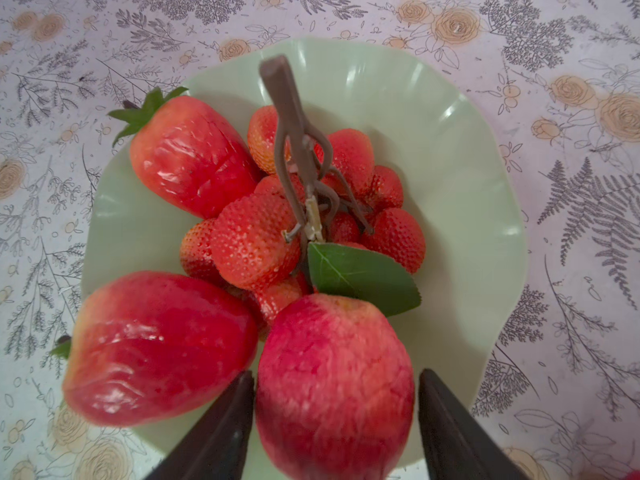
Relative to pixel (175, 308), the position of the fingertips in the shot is lower.
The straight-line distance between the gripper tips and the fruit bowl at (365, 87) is 157 millimeters.
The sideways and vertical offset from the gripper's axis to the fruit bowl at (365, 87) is 21 millimeters right and 87 millimeters up.
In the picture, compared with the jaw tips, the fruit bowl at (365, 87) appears higher.
